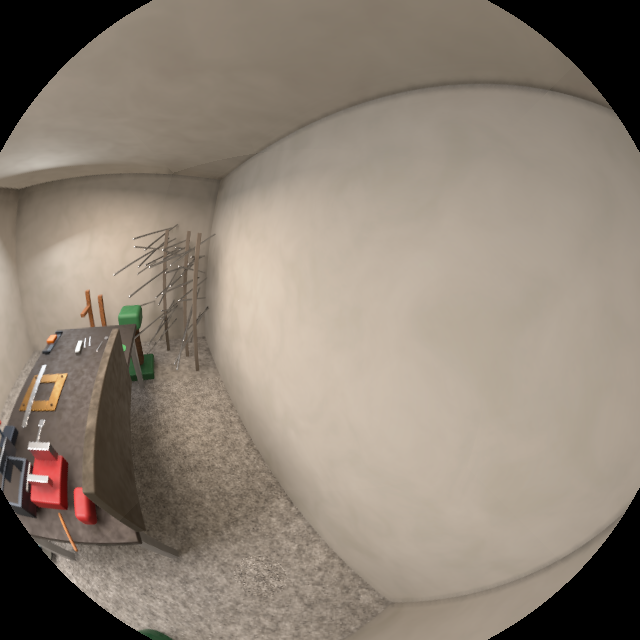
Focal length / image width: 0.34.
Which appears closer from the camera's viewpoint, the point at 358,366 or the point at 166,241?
the point at 358,366

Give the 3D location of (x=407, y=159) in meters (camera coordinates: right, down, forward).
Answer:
(0.288, -0.528, 0.539)

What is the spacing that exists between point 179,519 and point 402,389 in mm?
1923

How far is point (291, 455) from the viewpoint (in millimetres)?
1289

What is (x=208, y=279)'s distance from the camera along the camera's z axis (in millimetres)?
3011

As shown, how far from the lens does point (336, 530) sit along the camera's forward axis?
0.959 meters

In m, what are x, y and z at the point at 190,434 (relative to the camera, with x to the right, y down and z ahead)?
(-1.331, 1.177, 1.746)

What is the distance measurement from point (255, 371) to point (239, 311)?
1.817 feet

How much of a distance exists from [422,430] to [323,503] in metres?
0.989

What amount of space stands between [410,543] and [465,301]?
1.066 meters

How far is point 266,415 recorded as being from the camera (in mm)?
1539

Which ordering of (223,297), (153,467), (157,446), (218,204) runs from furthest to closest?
1. (218,204)
2. (223,297)
3. (157,446)
4. (153,467)

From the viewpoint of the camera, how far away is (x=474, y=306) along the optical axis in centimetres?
45.8

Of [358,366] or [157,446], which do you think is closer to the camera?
[358,366]

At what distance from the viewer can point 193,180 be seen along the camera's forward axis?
2.365 m

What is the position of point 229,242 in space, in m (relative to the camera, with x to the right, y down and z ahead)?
(-0.942, -0.806, 2.033)

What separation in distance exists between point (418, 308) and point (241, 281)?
1.518 metres

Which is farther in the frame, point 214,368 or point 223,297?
point 214,368

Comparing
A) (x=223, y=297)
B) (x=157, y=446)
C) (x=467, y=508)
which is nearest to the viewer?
(x=467, y=508)

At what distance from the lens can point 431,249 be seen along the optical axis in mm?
539

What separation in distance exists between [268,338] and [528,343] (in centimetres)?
132.1

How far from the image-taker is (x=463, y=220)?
0.450 meters

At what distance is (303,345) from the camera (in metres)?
1.064
